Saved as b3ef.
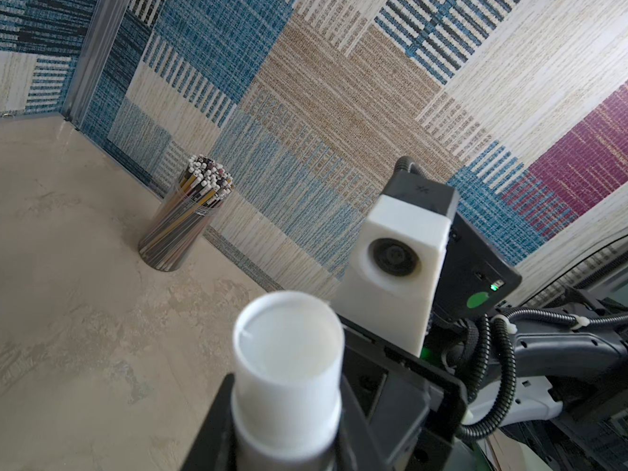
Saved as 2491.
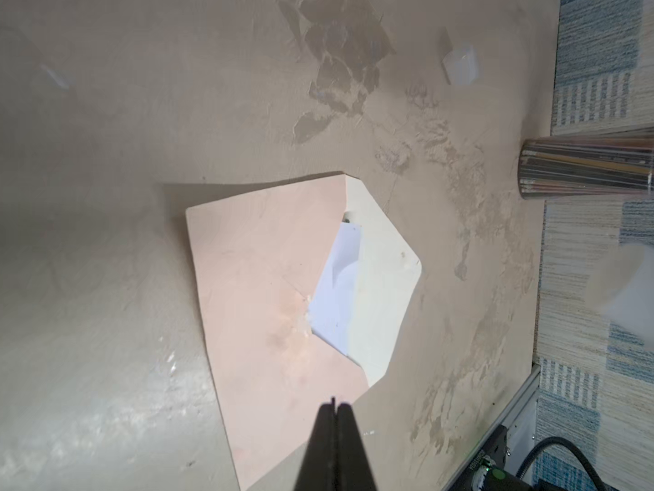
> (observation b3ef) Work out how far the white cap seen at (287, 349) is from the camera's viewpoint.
It's about 65 millimeters away.
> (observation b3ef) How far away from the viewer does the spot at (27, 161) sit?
It's about 480 millimeters away.
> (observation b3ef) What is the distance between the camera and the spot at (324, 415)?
69 millimeters or so.
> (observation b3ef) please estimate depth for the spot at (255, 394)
The depth is 63 millimeters.
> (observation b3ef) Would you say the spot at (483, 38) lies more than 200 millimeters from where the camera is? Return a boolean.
true
